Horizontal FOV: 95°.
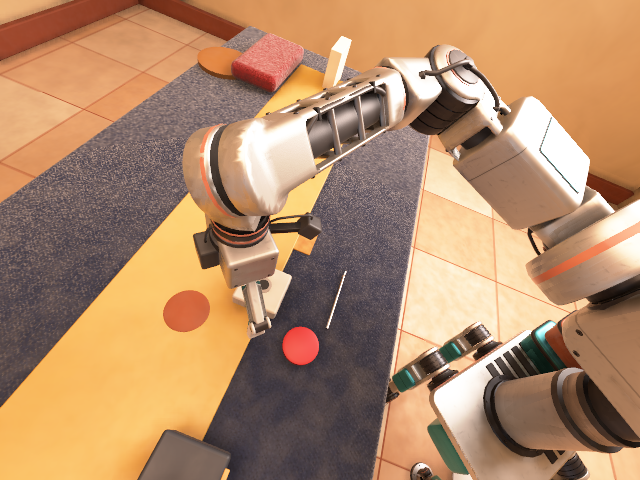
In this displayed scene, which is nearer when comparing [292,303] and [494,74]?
[292,303]

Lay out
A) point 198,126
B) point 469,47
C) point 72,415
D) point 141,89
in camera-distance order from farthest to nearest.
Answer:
point 469,47 > point 141,89 > point 198,126 > point 72,415

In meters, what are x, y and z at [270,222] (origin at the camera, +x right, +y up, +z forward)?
(-0.058, 0.021, 0.344)

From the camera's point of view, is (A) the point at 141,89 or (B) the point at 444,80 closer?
(B) the point at 444,80

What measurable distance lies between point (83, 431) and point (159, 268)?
10.59 inches

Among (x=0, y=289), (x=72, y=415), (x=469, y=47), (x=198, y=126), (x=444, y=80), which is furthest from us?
(x=469, y=47)

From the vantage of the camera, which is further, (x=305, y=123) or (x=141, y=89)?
(x=141, y=89)

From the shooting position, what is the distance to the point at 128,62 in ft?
7.024

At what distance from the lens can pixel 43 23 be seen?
6.524 feet

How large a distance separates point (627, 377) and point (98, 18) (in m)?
3.518

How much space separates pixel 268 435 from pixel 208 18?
3142 mm

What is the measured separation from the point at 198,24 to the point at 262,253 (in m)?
3.131

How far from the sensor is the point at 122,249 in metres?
0.586

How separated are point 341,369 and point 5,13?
2883mm

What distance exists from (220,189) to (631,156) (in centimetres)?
339.9

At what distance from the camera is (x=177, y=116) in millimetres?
829

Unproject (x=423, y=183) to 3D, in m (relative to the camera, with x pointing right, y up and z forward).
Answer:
(0.767, 0.419, 2.172)

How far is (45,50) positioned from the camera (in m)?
2.004

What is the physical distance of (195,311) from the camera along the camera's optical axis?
1.788ft

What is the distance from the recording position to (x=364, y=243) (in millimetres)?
737

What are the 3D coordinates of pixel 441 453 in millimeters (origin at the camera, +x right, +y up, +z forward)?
(351, -616, 846)

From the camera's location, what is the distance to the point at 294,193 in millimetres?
764

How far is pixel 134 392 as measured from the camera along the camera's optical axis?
18.10 inches
